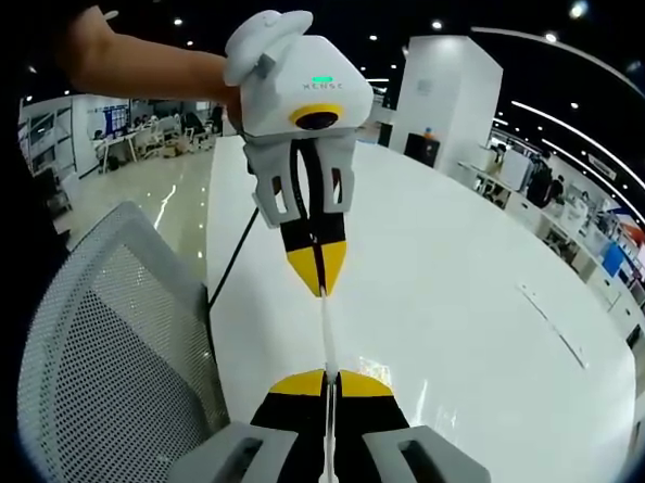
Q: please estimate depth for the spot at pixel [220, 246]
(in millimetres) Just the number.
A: 359
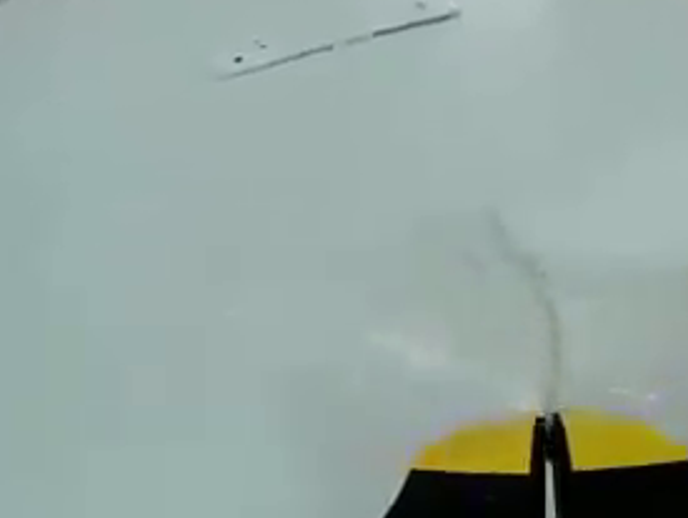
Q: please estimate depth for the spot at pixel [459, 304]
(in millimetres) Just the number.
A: 312
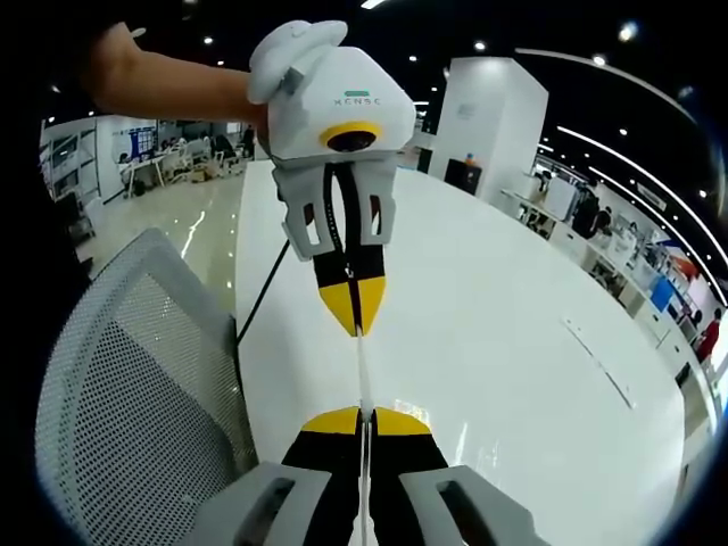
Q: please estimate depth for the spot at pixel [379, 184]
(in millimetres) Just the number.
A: 148
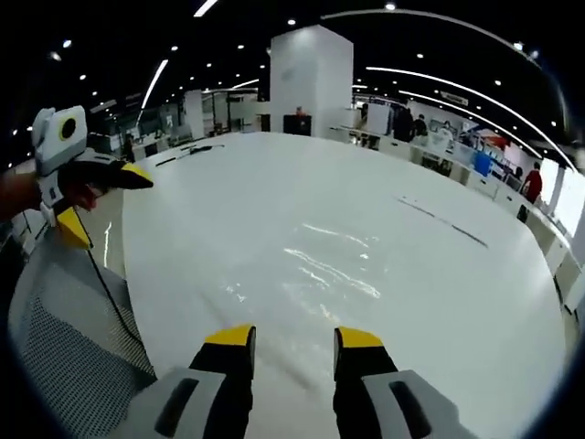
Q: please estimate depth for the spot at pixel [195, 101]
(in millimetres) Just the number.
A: 4336
